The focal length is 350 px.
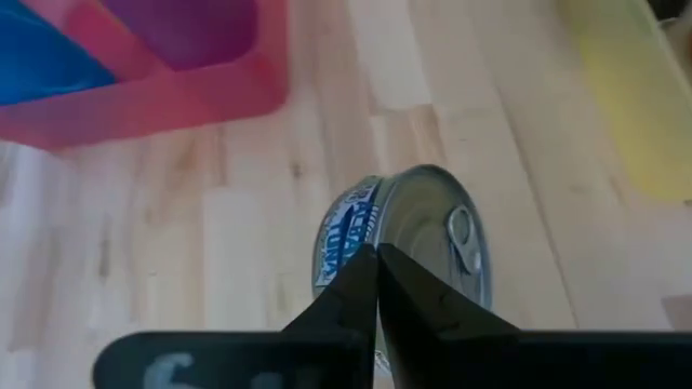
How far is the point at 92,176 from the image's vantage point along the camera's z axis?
0.925 ft

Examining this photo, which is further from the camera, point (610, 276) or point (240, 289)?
point (240, 289)

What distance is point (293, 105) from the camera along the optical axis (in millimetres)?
263

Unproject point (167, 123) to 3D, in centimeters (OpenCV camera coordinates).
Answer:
(-13.7, -5.6, 26.3)

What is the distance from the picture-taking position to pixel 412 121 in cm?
24.0

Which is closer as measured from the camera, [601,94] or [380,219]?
[380,219]

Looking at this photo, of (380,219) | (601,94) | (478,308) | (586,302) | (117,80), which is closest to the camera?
(478,308)

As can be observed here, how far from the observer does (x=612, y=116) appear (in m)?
0.214

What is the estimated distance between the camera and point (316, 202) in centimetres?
23.7

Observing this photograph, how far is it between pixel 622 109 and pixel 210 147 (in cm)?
28.0

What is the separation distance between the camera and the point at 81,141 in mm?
282

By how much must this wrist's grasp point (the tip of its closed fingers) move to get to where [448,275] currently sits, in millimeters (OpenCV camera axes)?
(31, 12, 33)

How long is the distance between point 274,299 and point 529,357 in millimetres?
205

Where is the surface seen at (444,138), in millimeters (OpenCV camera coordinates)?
(64, -39, 232)

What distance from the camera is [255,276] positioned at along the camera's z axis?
9.06 inches

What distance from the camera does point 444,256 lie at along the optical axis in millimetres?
142

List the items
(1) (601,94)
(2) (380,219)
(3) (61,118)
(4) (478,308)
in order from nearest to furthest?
1. (4) (478,308)
2. (2) (380,219)
3. (1) (601,94)
4. (3) (61,118)

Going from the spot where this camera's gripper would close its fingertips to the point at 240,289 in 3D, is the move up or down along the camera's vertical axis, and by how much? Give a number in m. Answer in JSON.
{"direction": "down", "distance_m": 0.041}

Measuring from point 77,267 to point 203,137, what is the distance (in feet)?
0.442

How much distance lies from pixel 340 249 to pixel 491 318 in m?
0.065

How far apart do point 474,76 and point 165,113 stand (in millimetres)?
218

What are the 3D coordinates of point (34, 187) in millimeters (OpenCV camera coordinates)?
(-264, -9, 291)

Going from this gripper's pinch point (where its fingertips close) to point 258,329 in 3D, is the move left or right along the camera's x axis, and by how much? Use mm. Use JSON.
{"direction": "left", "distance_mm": 66}

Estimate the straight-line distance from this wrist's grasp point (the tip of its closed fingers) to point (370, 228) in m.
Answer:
0.011

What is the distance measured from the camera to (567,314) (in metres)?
0.189

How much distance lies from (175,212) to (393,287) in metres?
0.223
